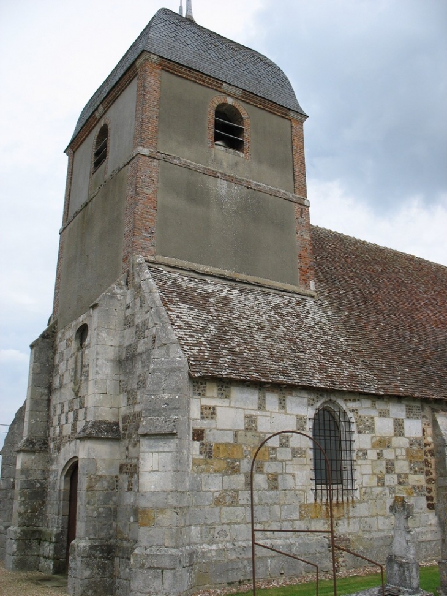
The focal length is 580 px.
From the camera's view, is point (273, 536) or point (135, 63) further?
point (135, 63)

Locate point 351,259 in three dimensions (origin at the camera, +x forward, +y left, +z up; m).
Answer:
(17.88, -3.96, 1.19)

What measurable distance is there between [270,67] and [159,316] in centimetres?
927

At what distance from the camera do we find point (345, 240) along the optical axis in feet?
62.4

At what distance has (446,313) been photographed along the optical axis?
1755cm

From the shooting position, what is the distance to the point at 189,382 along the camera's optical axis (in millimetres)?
10203

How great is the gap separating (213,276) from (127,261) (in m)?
1.97

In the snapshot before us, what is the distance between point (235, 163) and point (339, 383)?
6.05m

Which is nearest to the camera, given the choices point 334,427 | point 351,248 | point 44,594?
point 44,594

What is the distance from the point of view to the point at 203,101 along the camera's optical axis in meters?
14.2

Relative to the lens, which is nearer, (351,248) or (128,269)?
(128,269)

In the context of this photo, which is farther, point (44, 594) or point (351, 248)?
point (351, 248)

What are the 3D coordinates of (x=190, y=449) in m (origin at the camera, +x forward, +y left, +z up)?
(9.97, 0.56, -2.61)

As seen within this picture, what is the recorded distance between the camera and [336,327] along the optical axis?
45.2 ft

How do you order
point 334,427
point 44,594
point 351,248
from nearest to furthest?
point 44,594
point 334,427
point 351,248

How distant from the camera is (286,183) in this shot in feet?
49.9

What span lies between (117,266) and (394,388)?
6.56 m

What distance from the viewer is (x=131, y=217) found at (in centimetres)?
1243

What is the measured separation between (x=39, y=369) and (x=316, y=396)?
21.9ft

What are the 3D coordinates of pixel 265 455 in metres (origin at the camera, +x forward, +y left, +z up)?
(10.83, -0.78, -2.94)

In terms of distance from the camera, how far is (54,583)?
1095 centimetres

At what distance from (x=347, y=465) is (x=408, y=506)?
309 centimetres

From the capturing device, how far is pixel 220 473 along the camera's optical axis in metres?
10.2
